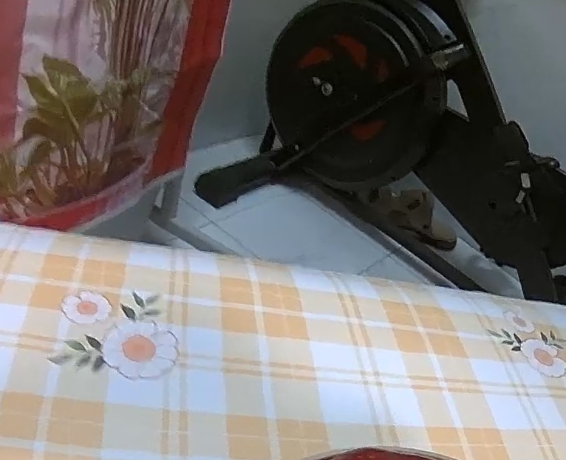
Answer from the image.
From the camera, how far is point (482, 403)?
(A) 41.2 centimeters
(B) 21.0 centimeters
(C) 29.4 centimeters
(C)
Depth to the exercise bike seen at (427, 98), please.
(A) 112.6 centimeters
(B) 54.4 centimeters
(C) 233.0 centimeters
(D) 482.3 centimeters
(A)
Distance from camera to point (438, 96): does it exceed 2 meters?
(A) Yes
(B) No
(B)
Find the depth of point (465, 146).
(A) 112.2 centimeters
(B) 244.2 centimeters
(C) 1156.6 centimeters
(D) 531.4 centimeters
(A)
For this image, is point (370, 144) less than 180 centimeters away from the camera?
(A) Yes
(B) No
(A)
